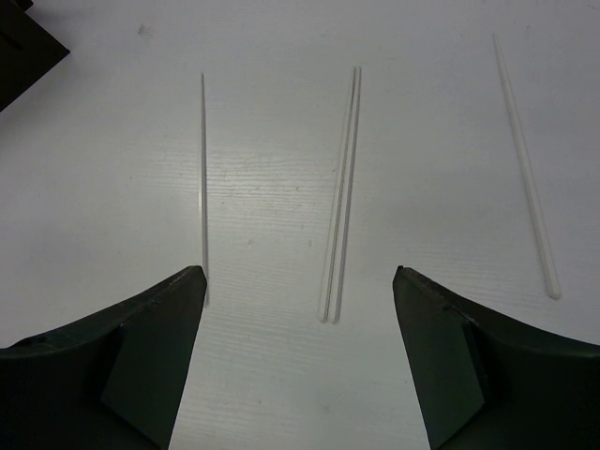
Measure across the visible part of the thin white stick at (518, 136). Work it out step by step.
Physical span ≈ 23.1 cm
Endpoints: (494, 34), (556, 299)
Span in pixels = √((556 − 494)² + (299 − 34)²) = 272 px
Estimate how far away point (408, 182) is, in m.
0.310
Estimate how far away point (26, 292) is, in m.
0.355
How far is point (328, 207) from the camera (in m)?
0.318
